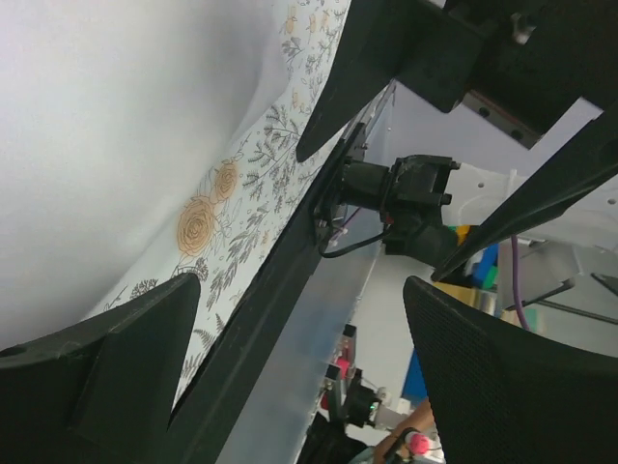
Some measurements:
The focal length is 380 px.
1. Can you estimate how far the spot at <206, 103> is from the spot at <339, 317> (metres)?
Approx. 0.633 m.
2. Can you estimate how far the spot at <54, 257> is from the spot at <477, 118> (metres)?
Approx. 0.710 m.
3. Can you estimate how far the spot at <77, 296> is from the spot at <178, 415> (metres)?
Approx. 0.158 m.
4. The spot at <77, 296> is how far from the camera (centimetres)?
Approx. 18.0 cm.
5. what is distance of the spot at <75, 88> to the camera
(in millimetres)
Approx. 154 mm.
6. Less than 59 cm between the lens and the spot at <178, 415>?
Yes.
